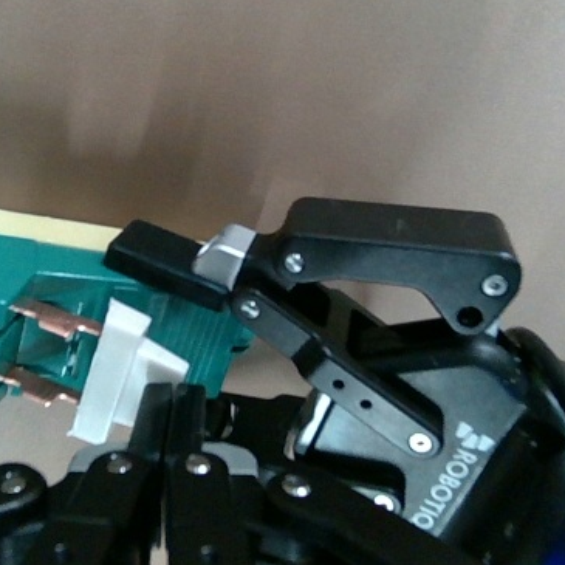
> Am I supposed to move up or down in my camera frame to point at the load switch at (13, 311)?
Up
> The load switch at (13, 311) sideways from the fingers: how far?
3.7 cm to the left
